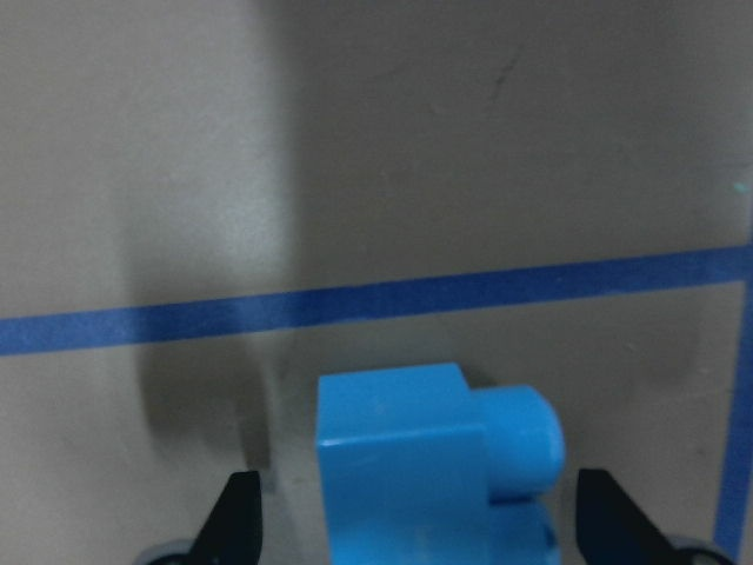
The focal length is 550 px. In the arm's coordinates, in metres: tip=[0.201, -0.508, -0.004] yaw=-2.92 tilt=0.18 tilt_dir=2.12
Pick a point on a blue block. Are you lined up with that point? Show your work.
Blue block: pixel (432, 464)
Spot straight below the gripper: (421, 480)
Offset right in the picture ≈ -0.001 m
Offset up in the picture ≈ 0.026 m
Picture right, in the arm's axes = (cos(yaw), sin(yaw)) = (cos(-2.92), sin(-2.92)) = (-0.976, -0.220)
Picture up, in the arm's axes = (-sin(yaw), cos(yaw)) = (0.220, -0.976)
Move = offset right × picture right + offset up × picture up = -0.001 × (-0.976, -0.220) + 0.026 × (0.220, -0.976) = (0.007, -0.025) m
New position = tip + move = (0.201, -0.508) + (0.007, -0.025) = (0.208, -0.533) m
Distance to move = √(0.007² + (-0.025)²) = 0.026 m
Lined up (within 0.02 m)? 0.026 ≥ 0.02, so no
